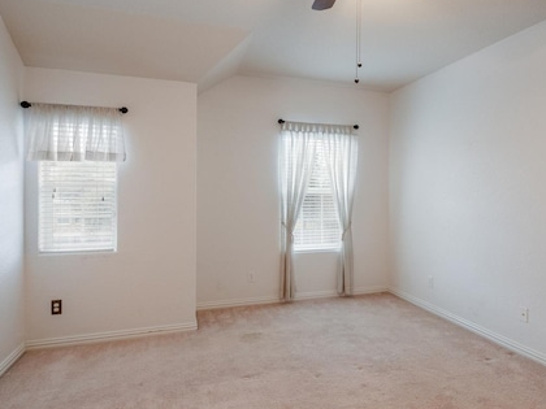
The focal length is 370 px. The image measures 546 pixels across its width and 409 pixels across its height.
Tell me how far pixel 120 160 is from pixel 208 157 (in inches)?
39.3

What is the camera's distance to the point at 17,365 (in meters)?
3.04

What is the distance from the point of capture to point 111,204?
352 cm

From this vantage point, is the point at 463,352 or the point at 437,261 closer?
the point at 463,352

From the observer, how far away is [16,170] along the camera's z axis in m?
3.14

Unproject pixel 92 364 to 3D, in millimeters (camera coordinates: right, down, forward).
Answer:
(-1356, 1221, 3011)

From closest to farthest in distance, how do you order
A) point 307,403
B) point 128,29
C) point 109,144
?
point 307,403 < point 128,29 < point 109,144

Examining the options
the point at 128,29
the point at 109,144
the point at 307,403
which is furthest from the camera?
the point at 109,144

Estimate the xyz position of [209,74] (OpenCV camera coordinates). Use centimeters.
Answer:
(-58, -123, 357)

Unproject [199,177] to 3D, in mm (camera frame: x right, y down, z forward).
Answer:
(-793, -304, 4209)

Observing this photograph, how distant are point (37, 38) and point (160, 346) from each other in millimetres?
2611

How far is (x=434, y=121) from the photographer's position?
12.7 ft

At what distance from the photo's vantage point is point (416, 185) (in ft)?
13.8

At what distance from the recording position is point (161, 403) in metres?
2.41

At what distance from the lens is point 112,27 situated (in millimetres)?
2879

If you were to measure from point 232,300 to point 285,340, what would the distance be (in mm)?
1170

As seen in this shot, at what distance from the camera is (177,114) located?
360 centimetres

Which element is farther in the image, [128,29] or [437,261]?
[437,261]

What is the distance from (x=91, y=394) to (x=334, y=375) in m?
1.62

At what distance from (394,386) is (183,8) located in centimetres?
300

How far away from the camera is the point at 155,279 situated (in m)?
3.61

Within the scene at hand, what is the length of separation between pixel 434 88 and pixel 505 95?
3.16ft
